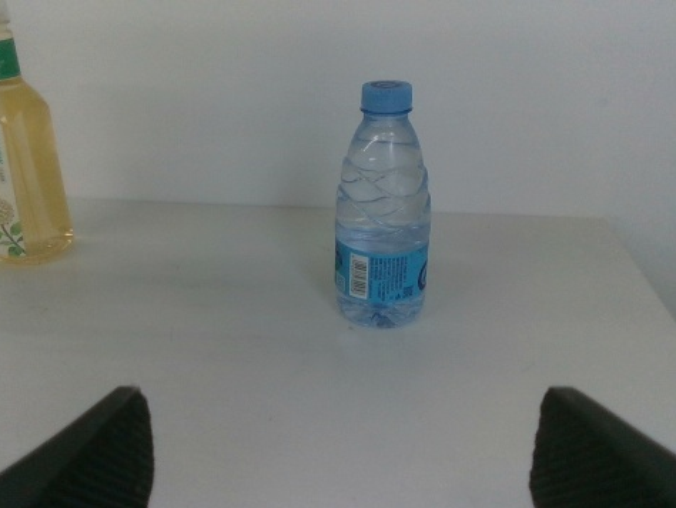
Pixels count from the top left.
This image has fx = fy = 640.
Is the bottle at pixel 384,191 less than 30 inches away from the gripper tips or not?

yes

